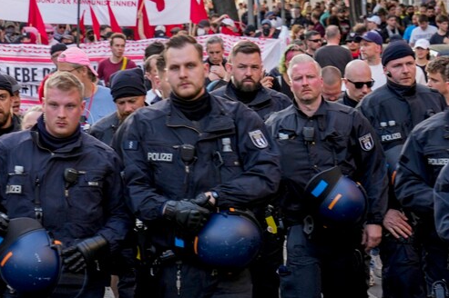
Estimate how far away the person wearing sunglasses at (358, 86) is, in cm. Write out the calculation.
Edge pixels: (363, 60), (352, 107)
Real size ~ 37.1 cm
Size in pixels = sqrt((363 - 352)**2 + (107 - 60)**2) = 48 px
Focal length ~ 1320 px
Depth = focal length * real size / size in pixels = 1320 * 37.1 / 48 = 1020.2 cm
